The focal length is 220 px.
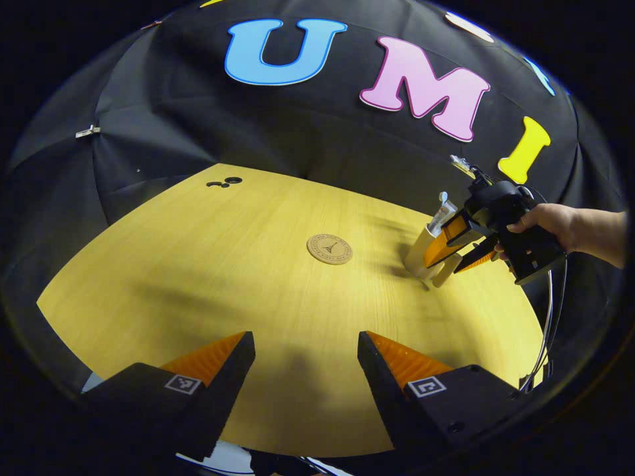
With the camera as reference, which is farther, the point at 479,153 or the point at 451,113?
the point at 479,153

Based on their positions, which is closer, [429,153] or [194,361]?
[194,361]

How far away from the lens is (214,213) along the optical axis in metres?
0.43

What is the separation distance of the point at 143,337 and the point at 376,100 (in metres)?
0.73

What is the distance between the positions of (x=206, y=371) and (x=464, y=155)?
30.09 inches

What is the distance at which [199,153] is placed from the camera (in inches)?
23.71

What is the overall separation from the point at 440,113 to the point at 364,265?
1.746 ft

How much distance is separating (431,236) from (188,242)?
0.45 metres

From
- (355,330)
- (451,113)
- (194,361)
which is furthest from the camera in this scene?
(451,113)

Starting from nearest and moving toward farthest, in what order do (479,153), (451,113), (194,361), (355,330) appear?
(194,361) < (355,330) < (451,113) < (479,153)

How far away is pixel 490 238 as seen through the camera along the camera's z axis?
0.27 metres

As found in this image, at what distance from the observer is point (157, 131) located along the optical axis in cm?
46.4

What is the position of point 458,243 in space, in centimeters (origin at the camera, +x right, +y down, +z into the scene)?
(21.8, 0.8, 27.5)

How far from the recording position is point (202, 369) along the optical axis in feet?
0.26

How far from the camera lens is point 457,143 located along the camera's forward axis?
477 millimetres

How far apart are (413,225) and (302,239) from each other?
38.1cm

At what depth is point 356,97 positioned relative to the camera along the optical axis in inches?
17.48

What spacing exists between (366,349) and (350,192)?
0.64m

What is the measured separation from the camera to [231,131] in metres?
0.56

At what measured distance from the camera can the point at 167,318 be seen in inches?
8.18

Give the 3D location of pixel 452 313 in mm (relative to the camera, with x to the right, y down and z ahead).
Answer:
(267, 166, 331)

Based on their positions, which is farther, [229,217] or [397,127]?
[397,127]

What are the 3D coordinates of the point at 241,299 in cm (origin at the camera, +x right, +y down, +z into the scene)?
(-10.7, 9.8, 27.4)
